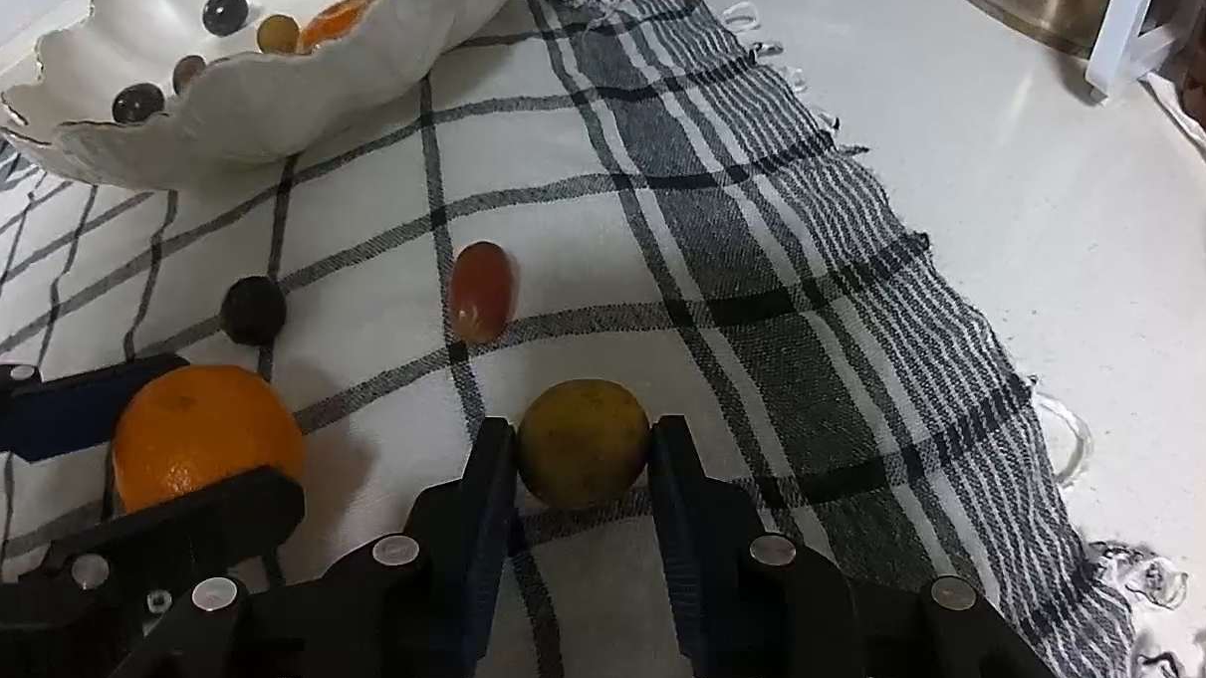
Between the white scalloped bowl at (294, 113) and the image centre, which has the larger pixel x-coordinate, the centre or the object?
the centre
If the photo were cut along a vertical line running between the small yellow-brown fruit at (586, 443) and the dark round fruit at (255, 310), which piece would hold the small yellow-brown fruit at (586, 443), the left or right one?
right
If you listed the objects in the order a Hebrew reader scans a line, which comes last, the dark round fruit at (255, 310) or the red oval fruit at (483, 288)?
the dark round fruit
